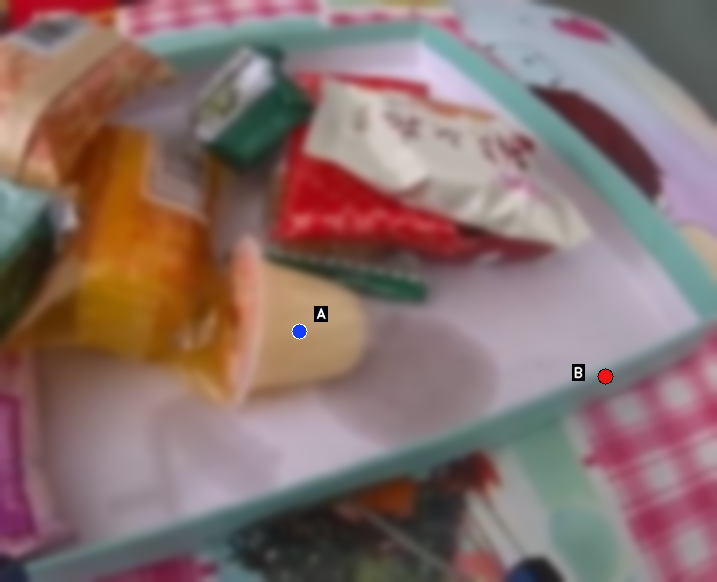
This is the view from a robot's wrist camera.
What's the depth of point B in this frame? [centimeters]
about 15.6 cm
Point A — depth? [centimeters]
about 14.8 cm
